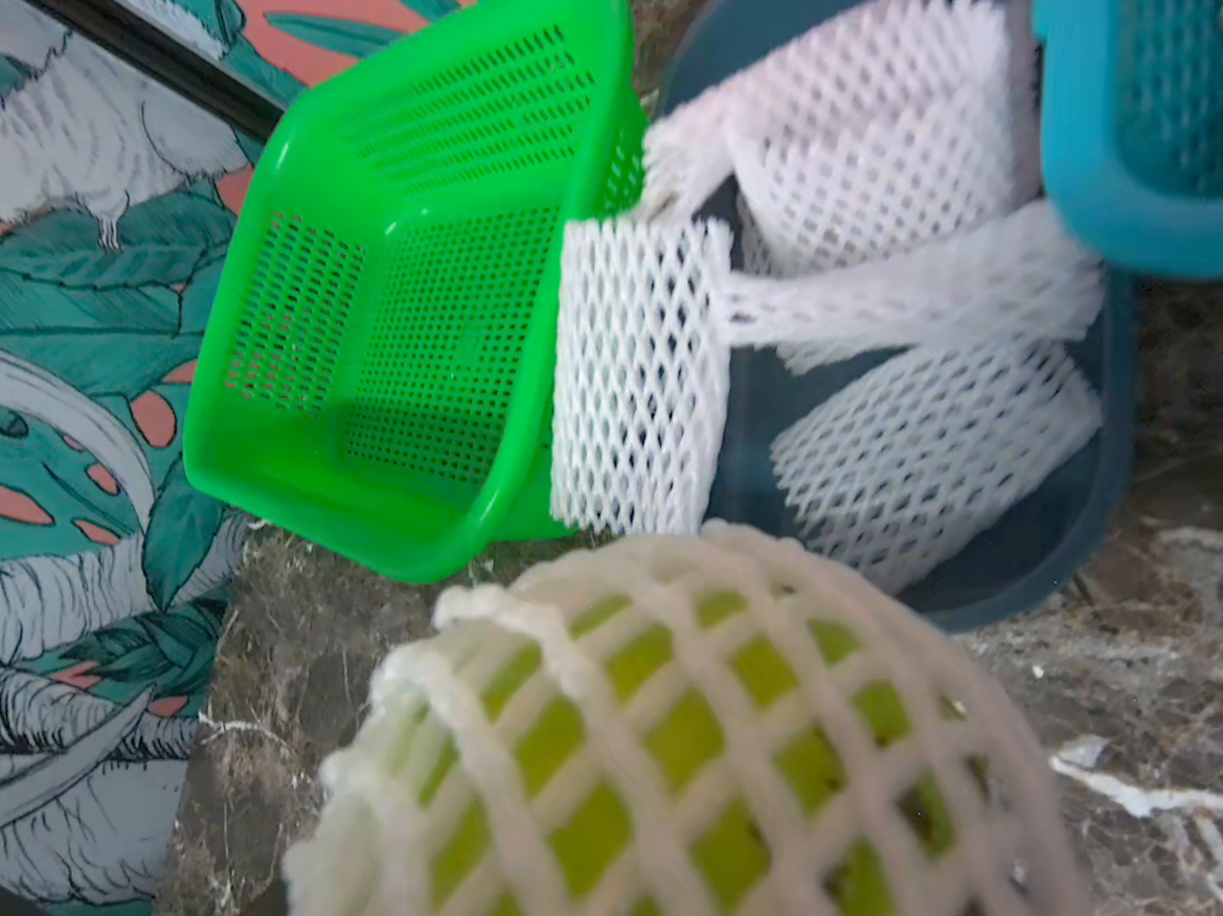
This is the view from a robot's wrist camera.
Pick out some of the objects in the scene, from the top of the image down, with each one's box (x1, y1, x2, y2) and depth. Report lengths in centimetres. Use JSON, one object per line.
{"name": "white foam net sleeve", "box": [719, 200, 1105, 361], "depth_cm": 17.9}
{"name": "white foam net sleeve", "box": [550, 220, 732, 534], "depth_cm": 23.0}
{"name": "white foam net sleeve", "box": [772, 342, 1102, 592], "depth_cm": 24.4}

